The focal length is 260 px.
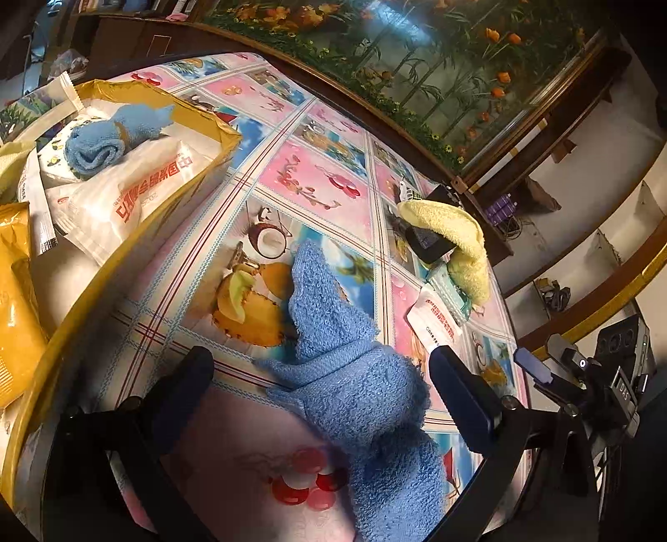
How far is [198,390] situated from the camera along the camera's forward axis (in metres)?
0.09

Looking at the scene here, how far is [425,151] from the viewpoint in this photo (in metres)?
1.19

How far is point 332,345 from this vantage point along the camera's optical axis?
0.418 ft

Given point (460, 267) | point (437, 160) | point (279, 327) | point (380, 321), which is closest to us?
point (279, 327)

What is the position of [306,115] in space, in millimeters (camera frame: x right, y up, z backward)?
(-25, 276, -389)

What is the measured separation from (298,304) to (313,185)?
0.530ft

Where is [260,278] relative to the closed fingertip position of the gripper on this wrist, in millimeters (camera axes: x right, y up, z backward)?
(-37, 32, -29)

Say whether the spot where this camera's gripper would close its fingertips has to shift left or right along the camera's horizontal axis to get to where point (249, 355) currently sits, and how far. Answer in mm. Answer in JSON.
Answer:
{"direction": "left", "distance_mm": 37}

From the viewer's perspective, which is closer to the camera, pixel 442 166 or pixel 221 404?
pixel 221 404

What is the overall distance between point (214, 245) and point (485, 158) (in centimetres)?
160.8

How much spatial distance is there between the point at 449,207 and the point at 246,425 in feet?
0.93

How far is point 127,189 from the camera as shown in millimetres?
97

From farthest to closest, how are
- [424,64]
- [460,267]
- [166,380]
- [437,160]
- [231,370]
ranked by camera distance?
1. [437,160]
2. [424,64]
3. [460,267]
4. [231,370]
5. [166,380]

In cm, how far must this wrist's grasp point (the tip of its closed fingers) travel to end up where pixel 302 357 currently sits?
1.3

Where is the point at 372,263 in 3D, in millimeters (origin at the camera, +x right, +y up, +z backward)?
(48, 9, -238)

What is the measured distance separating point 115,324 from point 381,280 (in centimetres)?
20.7

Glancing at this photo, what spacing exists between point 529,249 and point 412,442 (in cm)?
184.3

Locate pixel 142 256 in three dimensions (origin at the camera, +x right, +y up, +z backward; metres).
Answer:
(-0.082, 0.008, -0.098)

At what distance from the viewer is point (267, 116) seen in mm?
301

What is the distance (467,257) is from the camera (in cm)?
27.7

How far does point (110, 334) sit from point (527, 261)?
1.91m

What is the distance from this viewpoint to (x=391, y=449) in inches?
3.65

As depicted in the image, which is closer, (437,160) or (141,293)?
(141,293)

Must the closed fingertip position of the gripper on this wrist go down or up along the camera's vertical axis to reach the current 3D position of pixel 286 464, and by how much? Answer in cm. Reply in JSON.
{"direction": "down", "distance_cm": 6.0}

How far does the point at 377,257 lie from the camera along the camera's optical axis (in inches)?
9.75

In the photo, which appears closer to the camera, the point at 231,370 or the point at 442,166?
the point at 231,370

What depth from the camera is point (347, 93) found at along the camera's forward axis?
1003 millimetres
